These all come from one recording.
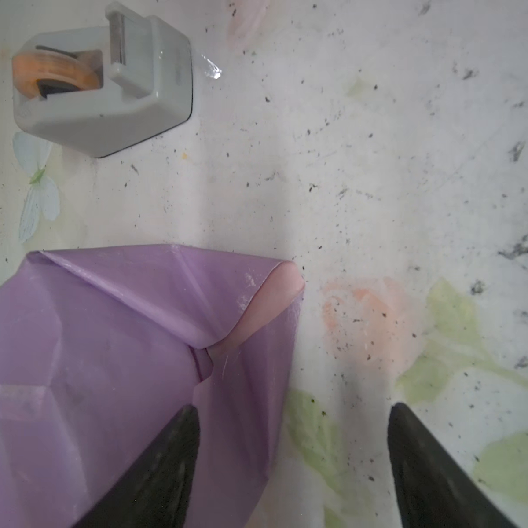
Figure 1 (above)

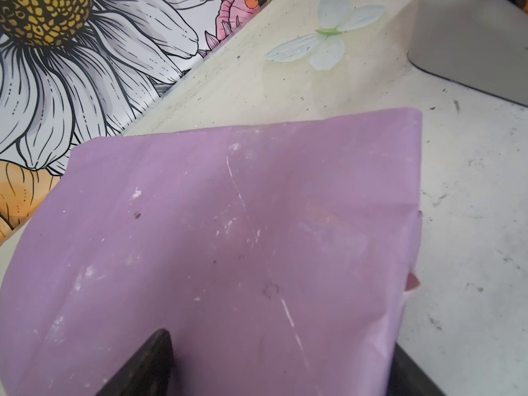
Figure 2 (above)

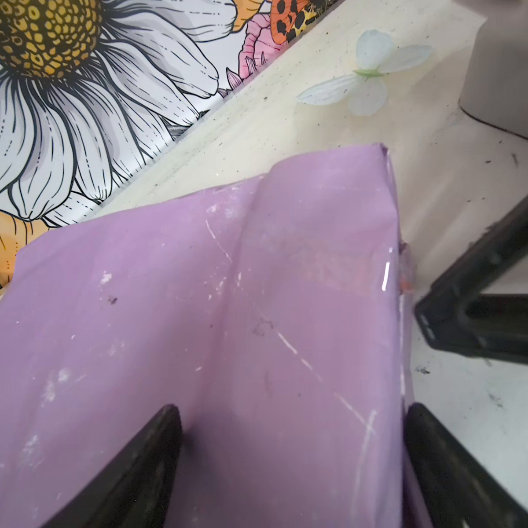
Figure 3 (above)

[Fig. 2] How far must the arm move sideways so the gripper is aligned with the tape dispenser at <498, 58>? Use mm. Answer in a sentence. Measured left/right from the fingertips, the tape dispenser at <498, 58> sits 138 mm right.
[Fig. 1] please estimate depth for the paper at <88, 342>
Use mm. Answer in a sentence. From the lens, the paper at <88, 342> is about 121 mm away.
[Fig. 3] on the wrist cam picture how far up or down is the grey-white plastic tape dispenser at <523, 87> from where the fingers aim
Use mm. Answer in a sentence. In the gripper's frame, the grey-white plastic tape dispenser at <523, 87>'s up/down displacement from the approach line is 91 mm up.
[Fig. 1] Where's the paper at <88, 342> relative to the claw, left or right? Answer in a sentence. To line up with the paper at <88, 342>, the gripper must shift left.
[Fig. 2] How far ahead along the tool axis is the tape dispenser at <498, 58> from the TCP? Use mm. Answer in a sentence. Along the tool axis, the tape dispenser at <498, 58> sits beyond the tool tip by 114 mm.
